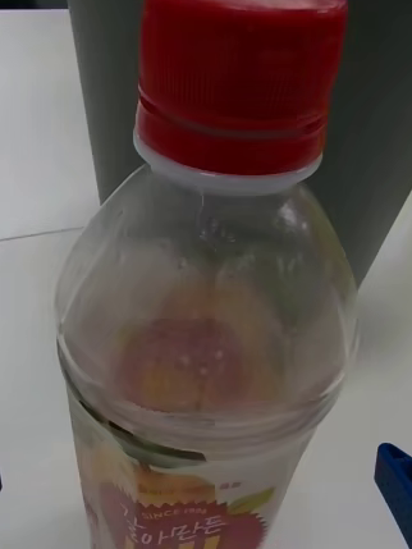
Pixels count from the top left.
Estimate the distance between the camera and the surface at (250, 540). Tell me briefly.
About 13.2 centimetres.

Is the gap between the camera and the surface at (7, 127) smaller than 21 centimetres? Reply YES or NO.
NO.

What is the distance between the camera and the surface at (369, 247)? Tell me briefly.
About 25.9 centimetres from the camera.

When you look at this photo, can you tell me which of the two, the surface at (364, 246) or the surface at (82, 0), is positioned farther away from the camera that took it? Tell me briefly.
Probably the surface at (364, 246).

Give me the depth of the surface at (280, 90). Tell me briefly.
Estimated at 7.3 centimetres.

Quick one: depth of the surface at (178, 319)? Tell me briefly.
The surface at (178, 319) sits about 8.9 centimetres away.

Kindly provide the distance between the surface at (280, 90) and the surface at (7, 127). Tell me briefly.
roughly 48.5 centimetres

